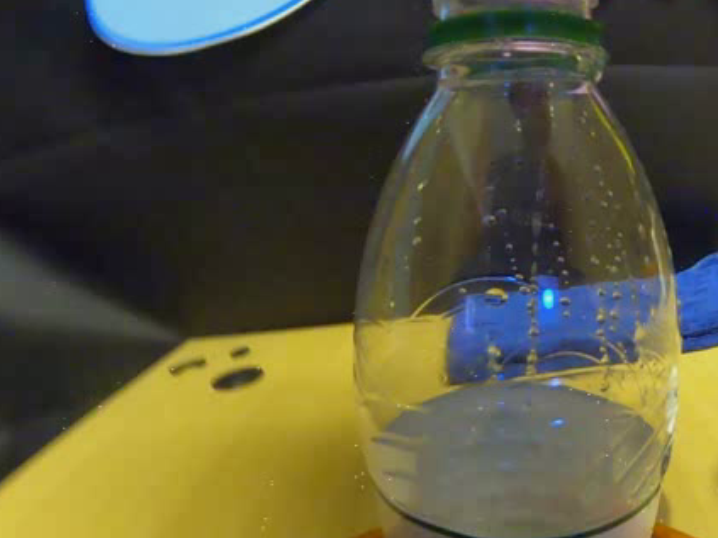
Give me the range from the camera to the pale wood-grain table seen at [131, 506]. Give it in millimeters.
Approx. 325 millimeters.
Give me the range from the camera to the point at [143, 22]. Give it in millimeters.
Approx. 448 millimeters.
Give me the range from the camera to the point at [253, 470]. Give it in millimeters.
Approx. 347 millimeters.
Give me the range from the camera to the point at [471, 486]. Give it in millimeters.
Approx. 81 millimeters.
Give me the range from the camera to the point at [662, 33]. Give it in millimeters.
Approx. 398 millimeters.
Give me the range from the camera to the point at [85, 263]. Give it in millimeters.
Approx. 582 millimeters.
